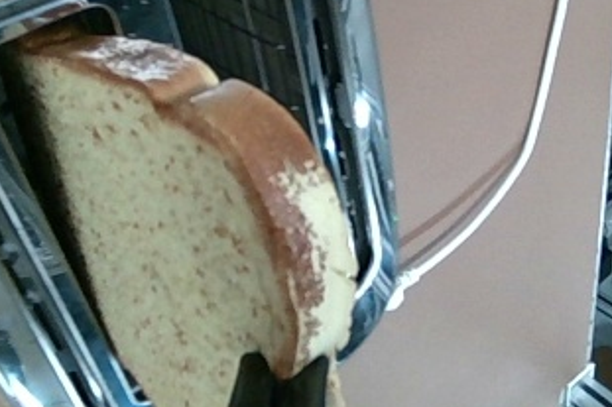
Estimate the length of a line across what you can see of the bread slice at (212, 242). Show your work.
Actual size ~ 7.9 cm
Opposite edges: (117, 36), (266, 357)
Apparent size = sqrt((266 - 117)**2 + (357 - 36)**2) = 354 px
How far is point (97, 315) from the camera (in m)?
0.23
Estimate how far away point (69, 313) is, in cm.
22.6
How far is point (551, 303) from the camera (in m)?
0.82
